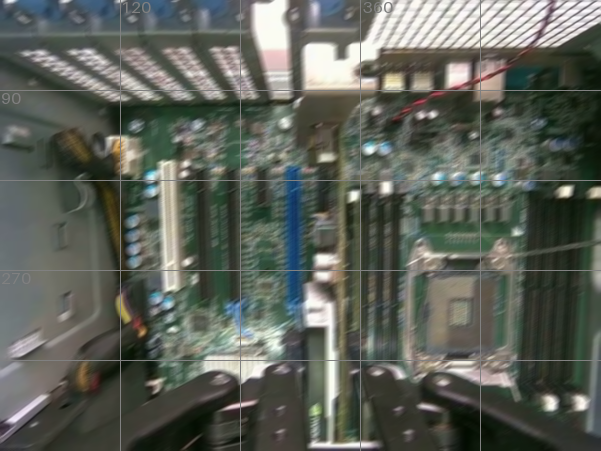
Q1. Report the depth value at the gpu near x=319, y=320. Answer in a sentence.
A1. The camera is 0.137 meters from the gpu near x=319, y=320.

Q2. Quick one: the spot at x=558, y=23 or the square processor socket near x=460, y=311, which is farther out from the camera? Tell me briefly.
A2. The square processor socket near x=460, y=311, I'd say.

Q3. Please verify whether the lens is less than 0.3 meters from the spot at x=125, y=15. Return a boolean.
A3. true

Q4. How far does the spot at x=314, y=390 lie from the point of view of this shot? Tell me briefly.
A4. Approximately 0.131 meters.

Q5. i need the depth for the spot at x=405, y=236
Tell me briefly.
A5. Roughly 0.252 meters.

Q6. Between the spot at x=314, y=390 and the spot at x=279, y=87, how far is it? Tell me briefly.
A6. Around 0.161 meters.

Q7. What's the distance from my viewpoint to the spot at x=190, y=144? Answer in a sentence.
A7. It's roughly 0.247 meters from the lens.

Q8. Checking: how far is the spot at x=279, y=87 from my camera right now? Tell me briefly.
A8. 0.211 meters or so.

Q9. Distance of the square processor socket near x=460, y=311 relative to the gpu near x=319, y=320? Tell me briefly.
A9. About 0.160 meters.

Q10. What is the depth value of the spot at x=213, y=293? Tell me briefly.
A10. Roughly 0.255 meters from the viewpoint.

